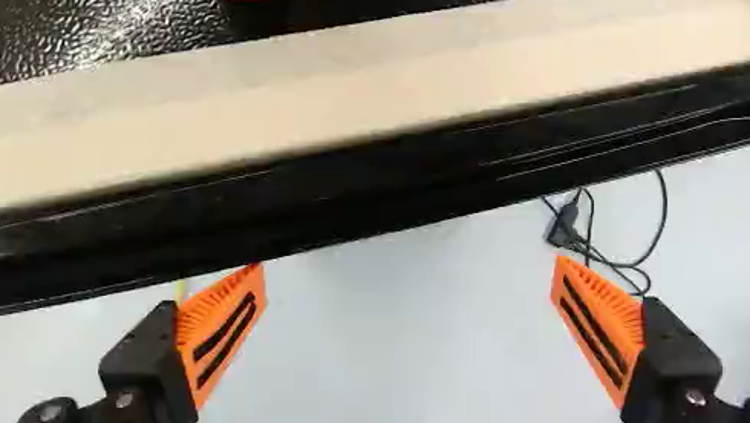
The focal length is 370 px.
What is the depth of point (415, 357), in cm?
90.1
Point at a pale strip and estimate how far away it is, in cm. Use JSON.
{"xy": [118, 124], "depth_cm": 14.7}
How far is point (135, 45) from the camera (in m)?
0.15
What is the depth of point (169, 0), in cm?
15.8
